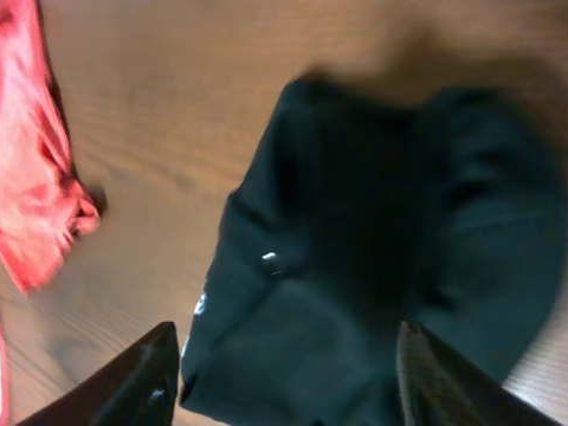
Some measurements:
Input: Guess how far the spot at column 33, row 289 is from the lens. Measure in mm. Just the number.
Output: 458
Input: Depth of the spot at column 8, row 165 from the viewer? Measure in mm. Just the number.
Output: 457
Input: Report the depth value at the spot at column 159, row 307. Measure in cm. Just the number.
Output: 35.1
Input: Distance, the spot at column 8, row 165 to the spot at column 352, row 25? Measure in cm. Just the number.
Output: 43.4
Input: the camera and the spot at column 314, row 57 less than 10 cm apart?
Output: no
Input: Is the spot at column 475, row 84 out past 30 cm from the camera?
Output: no
